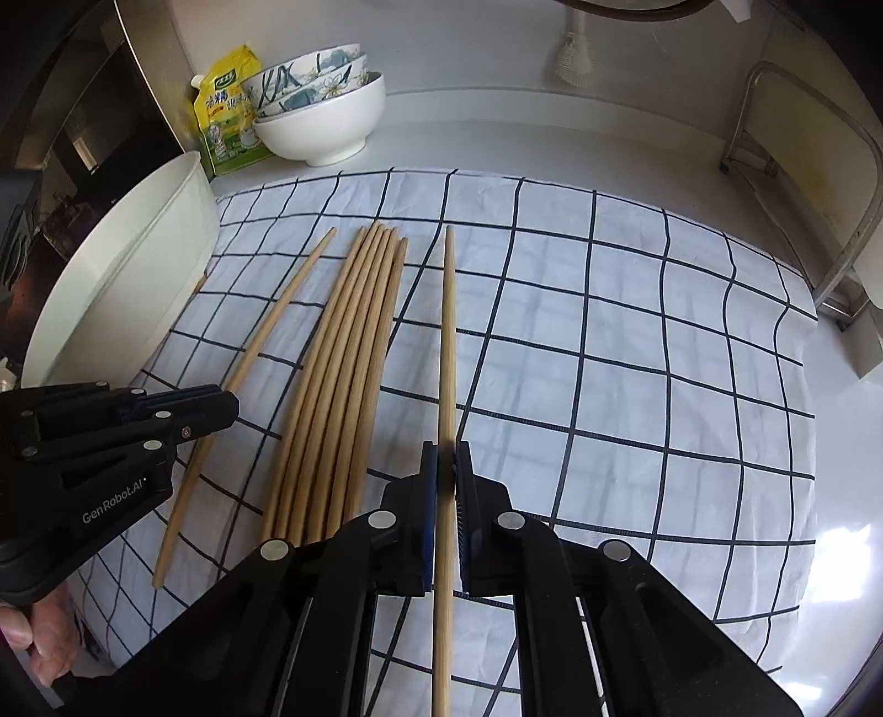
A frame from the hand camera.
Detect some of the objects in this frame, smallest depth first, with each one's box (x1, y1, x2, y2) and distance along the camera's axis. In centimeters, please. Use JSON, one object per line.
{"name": "checkered cloth", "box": [72, 169, 816, 717], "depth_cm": 14.6}
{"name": "white bowl", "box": [254, 72, 386, 166], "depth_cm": 22.5}

